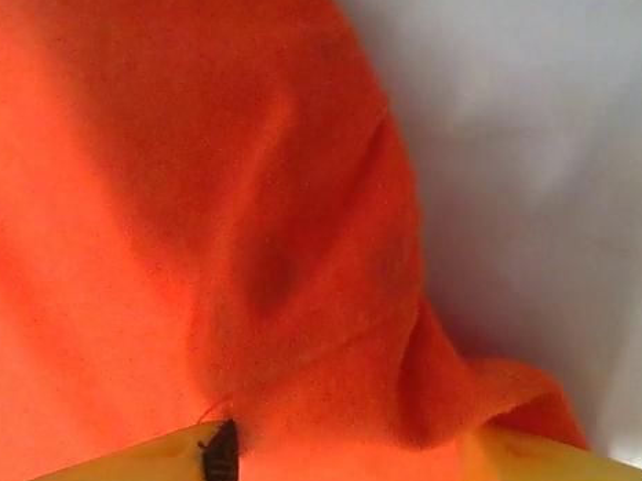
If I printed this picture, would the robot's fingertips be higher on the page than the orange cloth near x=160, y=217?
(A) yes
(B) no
B
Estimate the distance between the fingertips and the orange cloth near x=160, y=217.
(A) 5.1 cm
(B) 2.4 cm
A
